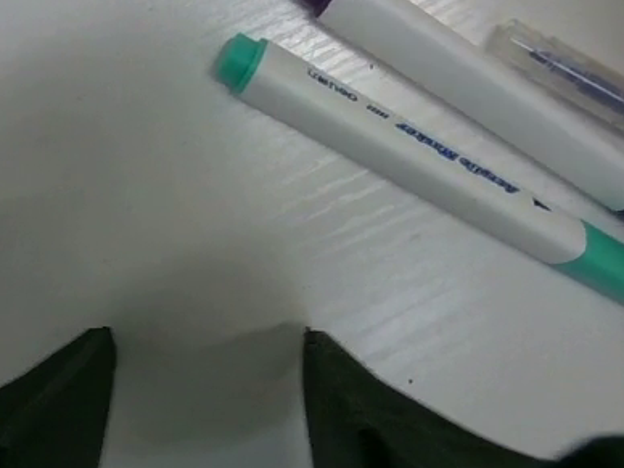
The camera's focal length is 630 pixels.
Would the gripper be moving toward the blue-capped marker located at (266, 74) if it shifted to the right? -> Yep.
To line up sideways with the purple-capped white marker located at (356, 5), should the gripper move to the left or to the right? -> Right.
